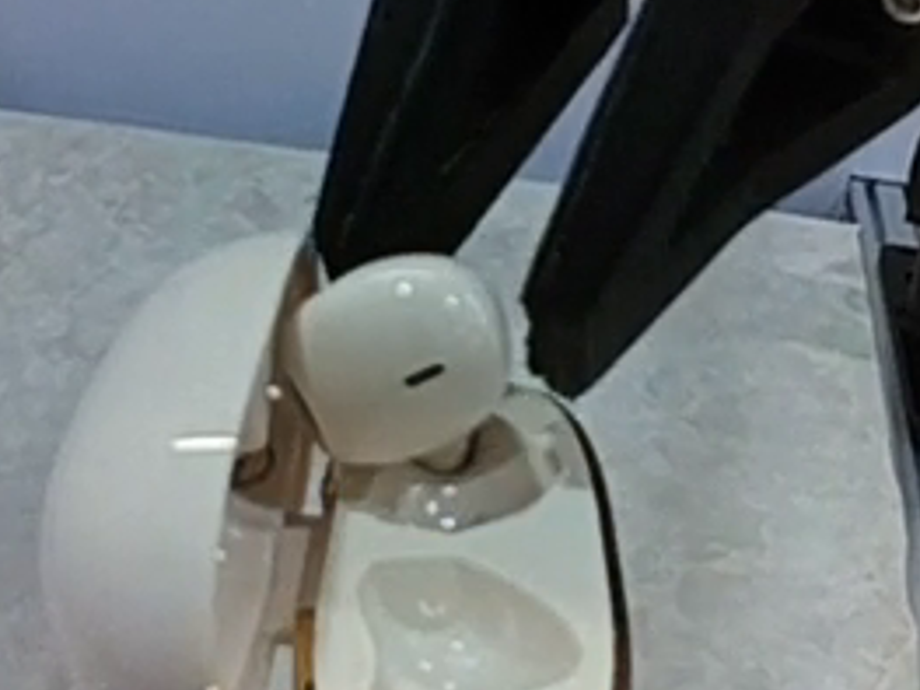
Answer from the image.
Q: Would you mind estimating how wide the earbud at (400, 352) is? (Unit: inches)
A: 0.6 in
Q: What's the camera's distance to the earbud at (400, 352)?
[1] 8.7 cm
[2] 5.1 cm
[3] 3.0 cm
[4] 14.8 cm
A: [1] 8.7 cm
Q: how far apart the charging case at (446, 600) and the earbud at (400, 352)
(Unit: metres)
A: 0.019 m
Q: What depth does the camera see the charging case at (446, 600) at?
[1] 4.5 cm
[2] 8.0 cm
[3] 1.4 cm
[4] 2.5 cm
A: [2] 8.0 cm
